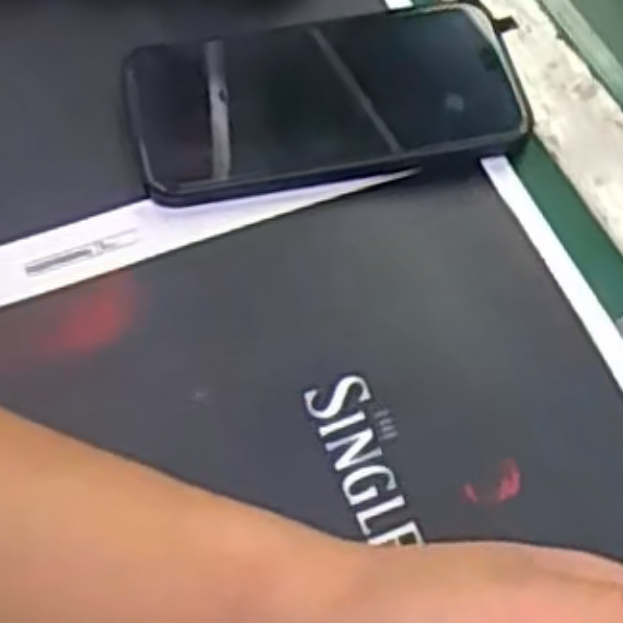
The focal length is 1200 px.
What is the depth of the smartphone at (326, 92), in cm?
47.0
